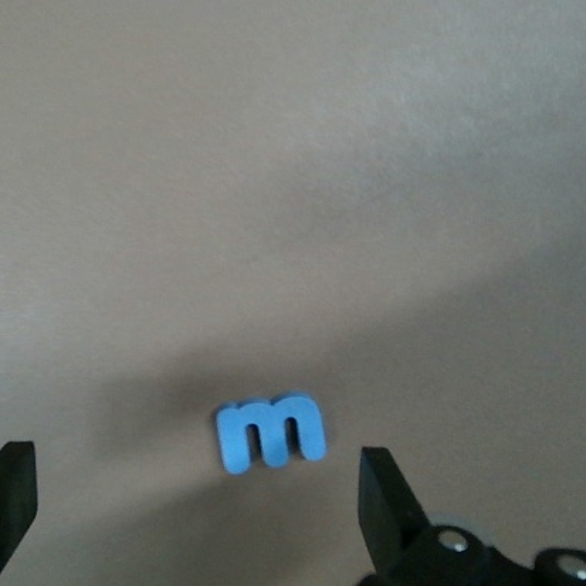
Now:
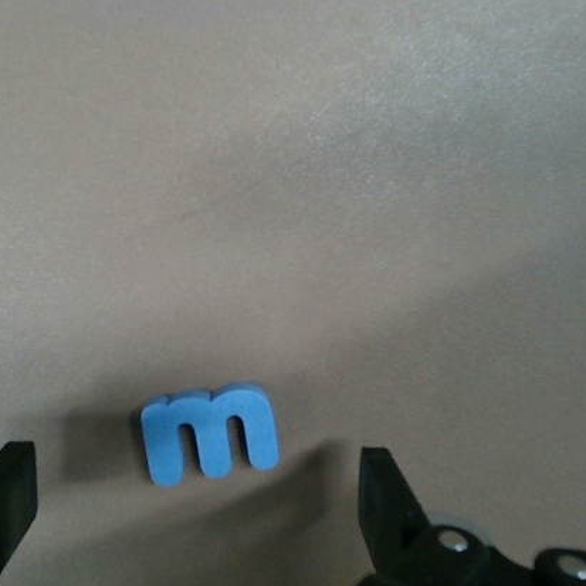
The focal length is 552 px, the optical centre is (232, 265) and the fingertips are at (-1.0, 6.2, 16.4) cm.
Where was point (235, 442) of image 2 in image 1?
[291, 438]
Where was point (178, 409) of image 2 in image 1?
[245, 412]
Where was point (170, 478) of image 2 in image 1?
[240, 468]
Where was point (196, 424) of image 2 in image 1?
[260, 425]
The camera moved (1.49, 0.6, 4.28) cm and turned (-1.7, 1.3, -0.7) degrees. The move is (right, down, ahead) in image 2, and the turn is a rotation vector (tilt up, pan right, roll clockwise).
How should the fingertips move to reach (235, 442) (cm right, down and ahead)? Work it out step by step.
Match in image 1: (291, 438)
Lens distortion: small
With the camera's turn undone = (291, 438) rotated by (1.7, -1.3, 0.7) degrees = (276, 420)
Disparity in x = 276 - 235 = 41 px
Pixels from centre = 276 - 232 = 44 px
Depth = (focal length × move right - pixels from centre × move ahead) / disparity = (552 × 1.49 - 44 × 4.28) / 41 = (822.48 - 188.32) / 41 = 634.16 / 41 = 15.5 cm
Right of the camera = (x - centre x) × depth / focal length = (235 - 232) × 15.5 / 552 = 0.1 cm
Down from the camera = (y - centre y) × depth / focal length = (442 - 265) × 15.5 / 552 = 5.0 cm
From the fingertips = (right, down, depth) - fingertips = (0.1, 5.0, 15.5) - (-1.0, 6.2, 16.4) = (1.1, -1.2, -0.9) cm
If I closed now, would that point be between the fingertips? maybe
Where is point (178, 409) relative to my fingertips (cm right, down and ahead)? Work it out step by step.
Match in image 1: (245, 412)
Lens distortion: small
With the camera's turn undone = (245, 412) rotated by (1.7, -1.3, 0.7) degrees = (231, 395)
Disparity in x = 231 - 178 = 53 px
Pixels from centre = 231 - 232 = -1 px
Depth = (focal length × move right - pixels from centre × move ahead) / disparity = (552 × 1.49 - (-1) × 4.28) / 53 = (822.48 - (-4.28)) / 53 = 826.76 / 53 = 15.6 cm
Right of the camera = (x - centre x) × depth / focal length = (178 - 232) × 15.6 / 552 = -1.5 cm
Down from the camera = (y - centre y) × depth / focal length = (409 - 265) × 15.6 / 552 = 4.1 cm
From the fingertips = (right, down, depth) - fingertips = (-1.5, 4.1, 15.6) - (-1.0, 6.2, 16.4) = (-0.5, -2.1, -0.8) cm
If I closed now, would that point be between the fingertips? no
